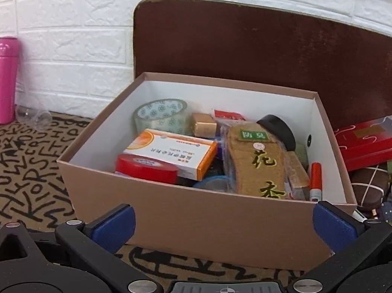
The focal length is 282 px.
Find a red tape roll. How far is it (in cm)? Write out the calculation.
Position in the image: (146, 166)
Edges: (115, 162), (177, 176)
Apparent size = √((177 - 115)² + (176 - 162)²) = 64 px
True size ≈ 7.2 cm
Distance = focal length × true size / apparent size = 282 × 7.2 / 64 = 31.7 cm
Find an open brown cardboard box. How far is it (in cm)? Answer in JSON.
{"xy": [198, 221], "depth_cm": 26.5}
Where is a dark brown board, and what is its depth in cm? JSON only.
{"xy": [327, 52], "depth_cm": 43.5}
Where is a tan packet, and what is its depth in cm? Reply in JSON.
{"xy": [259, 165], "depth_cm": 36.1}
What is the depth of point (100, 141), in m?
0.345
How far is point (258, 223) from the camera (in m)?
0.256
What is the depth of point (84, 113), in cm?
58.6
